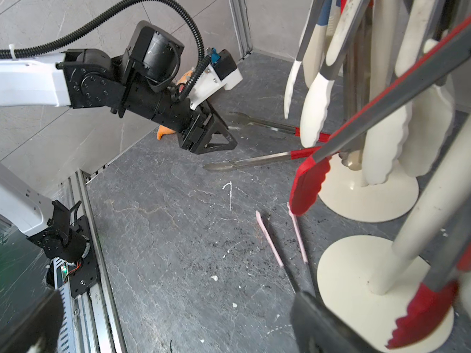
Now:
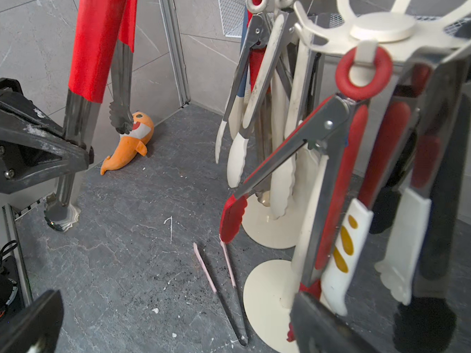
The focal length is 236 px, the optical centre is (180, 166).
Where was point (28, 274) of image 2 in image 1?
[98, 232]
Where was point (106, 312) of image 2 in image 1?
[166, 273]
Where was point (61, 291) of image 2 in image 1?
[125, 251]
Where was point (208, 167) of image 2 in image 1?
[274, 126]
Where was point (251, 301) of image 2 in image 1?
[326, 281]
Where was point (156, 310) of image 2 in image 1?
[215, 278]
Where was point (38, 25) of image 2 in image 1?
out of view
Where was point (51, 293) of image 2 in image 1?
on the gripper
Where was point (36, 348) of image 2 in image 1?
on the gripper
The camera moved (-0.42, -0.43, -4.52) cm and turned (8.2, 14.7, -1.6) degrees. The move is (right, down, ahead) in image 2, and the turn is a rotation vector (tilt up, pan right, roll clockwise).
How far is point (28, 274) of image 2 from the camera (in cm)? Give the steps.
In image 1: (98, 232)
Lens distortion: small, but non-square pixels can throw off triangulation
Depth by eye ≈ 54.5 cm
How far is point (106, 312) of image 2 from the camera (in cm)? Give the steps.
In image 1: (166, 273)
Lens distortion: small, but non-square pixels can throw off triangulation
Depth by eye ≈ 45.1 cm
